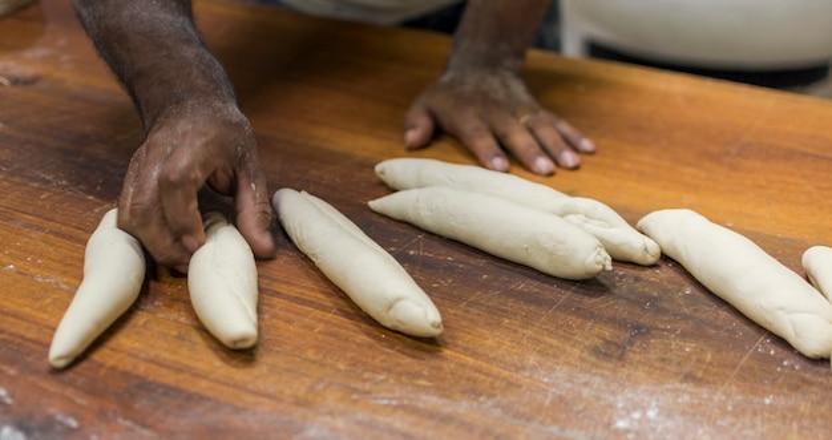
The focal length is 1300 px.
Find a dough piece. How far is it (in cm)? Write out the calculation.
Pixel: (526, 196)
Endpoints: (378, 164), (657, 246)
Size in the image = √((657 - 378)² + (246 - 164)²) = 291 px
Actual size ≈ 25.0 cm
Depth = focal length × actual size / size in the image = 1300 × 25.0 / 291 = 111.7 cm
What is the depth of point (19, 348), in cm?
95.0
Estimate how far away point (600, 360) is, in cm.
96.3
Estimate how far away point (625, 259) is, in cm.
107.0
